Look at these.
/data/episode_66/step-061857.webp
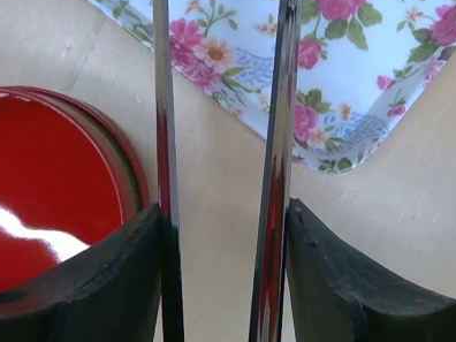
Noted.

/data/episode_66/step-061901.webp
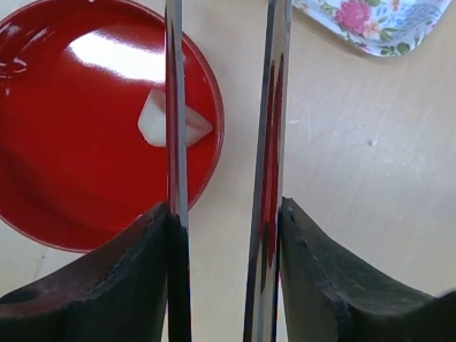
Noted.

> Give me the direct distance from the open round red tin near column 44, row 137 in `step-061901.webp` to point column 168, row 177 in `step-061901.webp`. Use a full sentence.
Taking depth into account, the open round red tin near column 44, row 137 in `step-061901.webp` and point column 168, row 177 in `step-061901.webp` are 6.9 centimetres apart.
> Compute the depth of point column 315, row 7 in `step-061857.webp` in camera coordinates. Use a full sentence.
Measured from the camera, point column 315, row 7 in `step-061857.webp` is 20.0 centimetres away.
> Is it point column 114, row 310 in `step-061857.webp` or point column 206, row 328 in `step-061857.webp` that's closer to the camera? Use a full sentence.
For point column 114, row 310 in `step-061857.webp` versus point column 206, row 328 in `step-061857.webp`, closer to the camera is point column 114, row 310 in `step-061857.webp`.
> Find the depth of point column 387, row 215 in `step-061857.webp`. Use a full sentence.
The camera sees point column 387, row 215 in `step-061857.webp` at a depth of 20.9 centimetres.
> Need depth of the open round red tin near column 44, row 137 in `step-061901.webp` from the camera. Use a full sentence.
Relative to the camera, the open round red tin near column 44, row 137 in `step-061901.webp` sits at a depth of 22.2 centimetres.
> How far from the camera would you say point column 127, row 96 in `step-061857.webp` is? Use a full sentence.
Along the camera's viewing axis, point column 127, row 96 in `step-061857.webp` is 20.9 centimetres out.
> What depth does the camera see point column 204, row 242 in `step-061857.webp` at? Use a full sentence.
Point column 204, row 242 in `step-061857.webp` is at a depth of 21.3 centimetres.
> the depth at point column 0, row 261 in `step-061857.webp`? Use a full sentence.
Relative to the camera, point column 0, row 261 in `step-061857.webp` sits at a depth of 21.5 centimetres.
